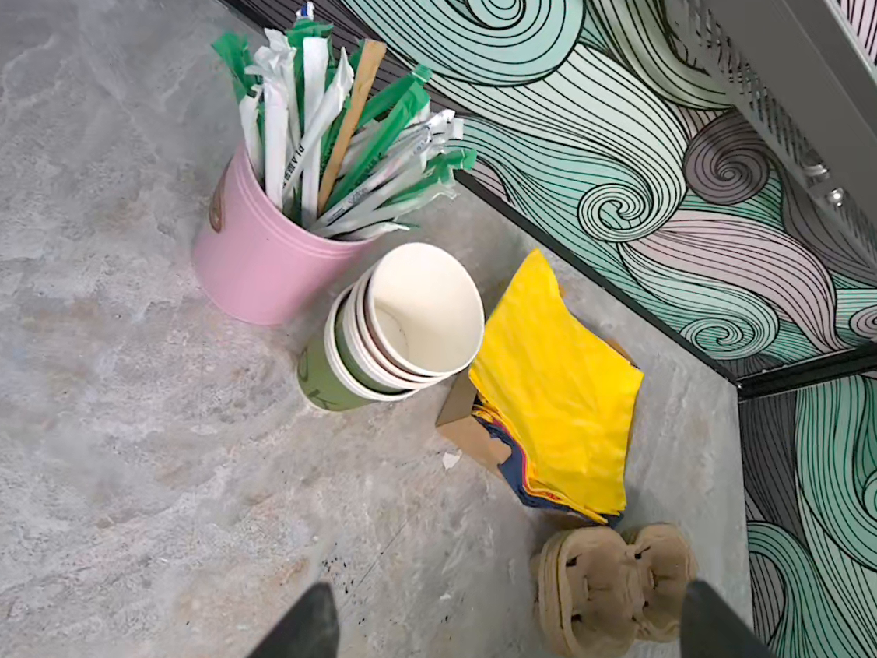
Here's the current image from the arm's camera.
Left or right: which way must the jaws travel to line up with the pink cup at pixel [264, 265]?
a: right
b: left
b: left
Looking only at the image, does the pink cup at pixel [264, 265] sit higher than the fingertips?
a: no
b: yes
b: yes
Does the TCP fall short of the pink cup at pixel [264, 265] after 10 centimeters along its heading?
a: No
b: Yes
b: Yes
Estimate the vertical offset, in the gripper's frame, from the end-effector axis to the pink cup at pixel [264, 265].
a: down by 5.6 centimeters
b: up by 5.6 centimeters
a: down by 5.6 centimeters
